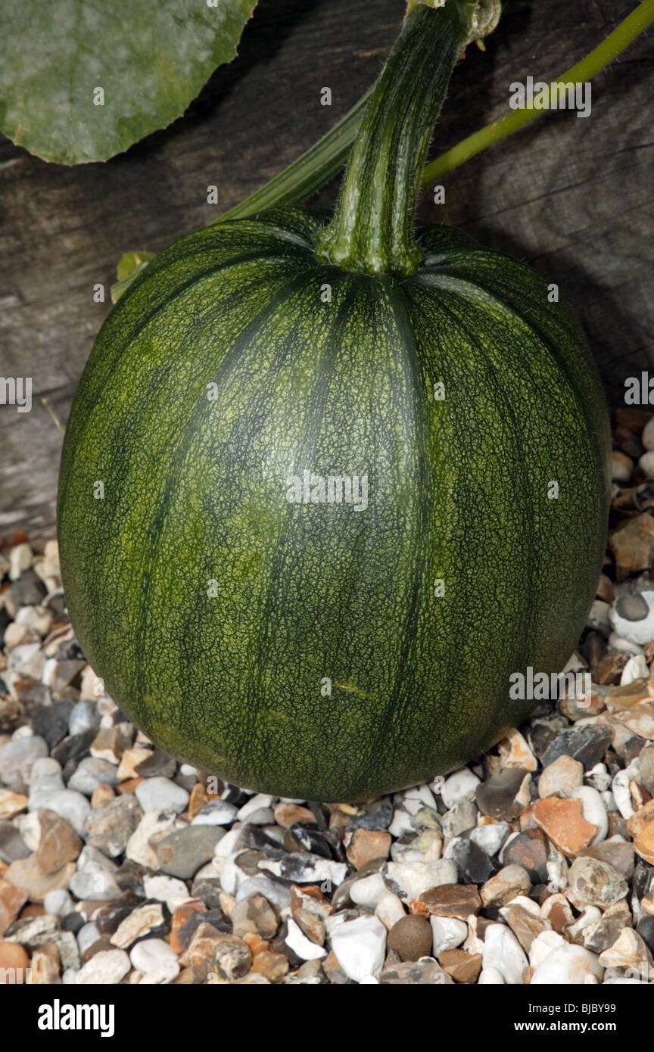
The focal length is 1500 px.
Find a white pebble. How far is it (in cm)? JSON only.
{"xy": [567, 967], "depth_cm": 52.6}
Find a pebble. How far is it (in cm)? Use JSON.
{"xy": [418, 876], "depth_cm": 58.3}
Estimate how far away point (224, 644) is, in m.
0.53
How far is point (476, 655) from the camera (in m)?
0.54
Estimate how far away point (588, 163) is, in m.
0.71
